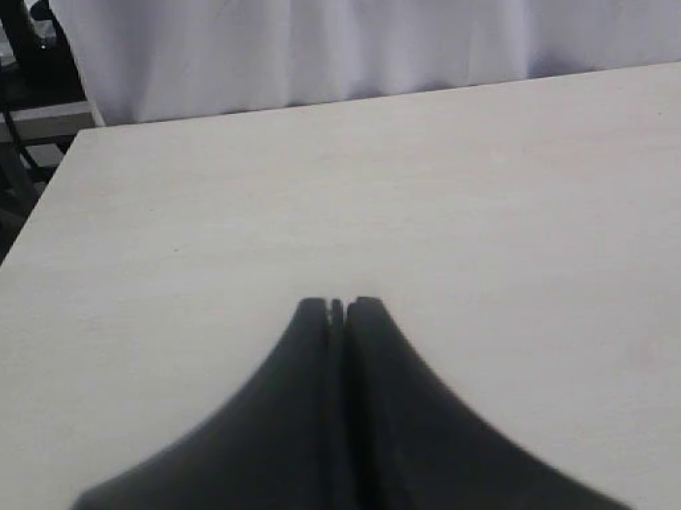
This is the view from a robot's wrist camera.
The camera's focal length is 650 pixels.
Please verify whether the lens is less than 0.31 m from the point at (166, 224).
Answer:
no
Can you tell if the point at (527, 441) is closer to the camera than the point at (100, 76)?
Answer:
yes
Give me the depth of the point at (294, 347).
Answer:
0.096 m
